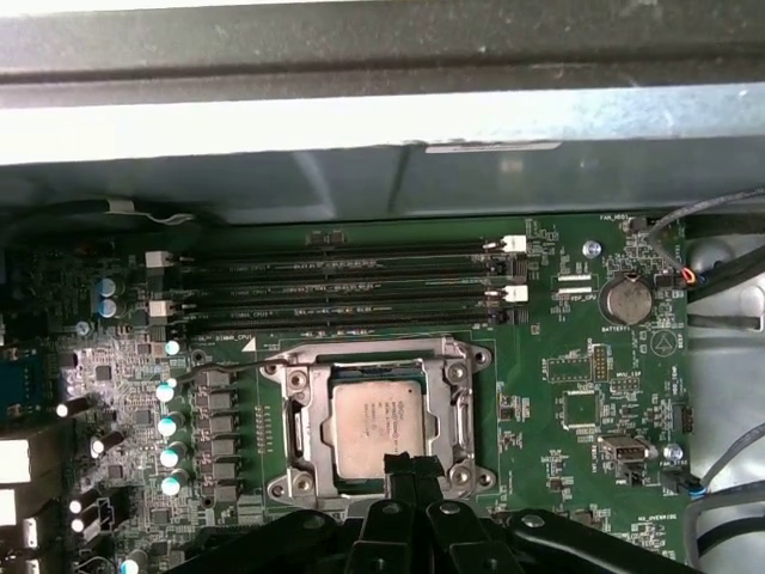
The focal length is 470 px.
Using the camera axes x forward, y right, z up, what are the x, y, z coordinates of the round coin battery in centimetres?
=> (20.7, 10.7, -0.3)
